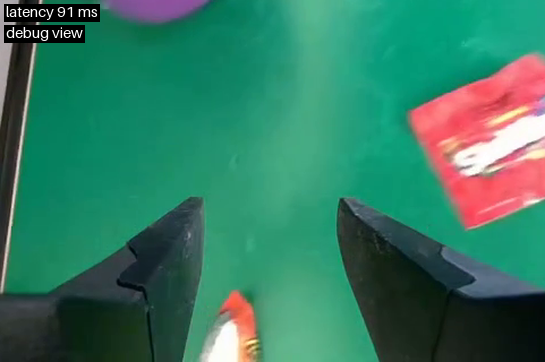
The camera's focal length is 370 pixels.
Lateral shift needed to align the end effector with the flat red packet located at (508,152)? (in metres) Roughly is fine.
0.13m to the right
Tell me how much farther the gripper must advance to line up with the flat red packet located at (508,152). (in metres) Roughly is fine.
0.09m
